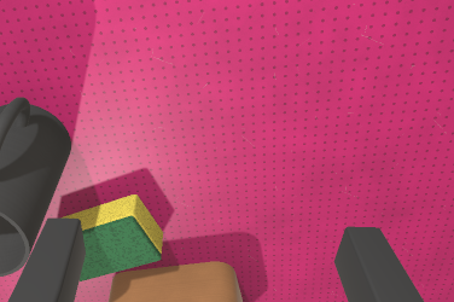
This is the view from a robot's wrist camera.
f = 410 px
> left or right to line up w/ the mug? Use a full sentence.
For alignment with the mug, the direction of travel is left.
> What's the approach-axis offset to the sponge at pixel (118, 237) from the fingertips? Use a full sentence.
The gripper's remaining advance to be level with the sponge at pixel (118, 237) is 17.2 centimeters.
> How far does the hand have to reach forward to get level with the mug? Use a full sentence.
Looking down the gripper's axis, the fingertips are behind the mug by 11.0 centimeters.
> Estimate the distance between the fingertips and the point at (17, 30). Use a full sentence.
The distance from the fingertips to the point at (17, 30) is 25.1 centimeters.
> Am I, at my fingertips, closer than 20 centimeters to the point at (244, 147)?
No.
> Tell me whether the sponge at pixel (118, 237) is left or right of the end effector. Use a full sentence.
From the hand's current position, the sponge at pixel (118, 237) is to the left.
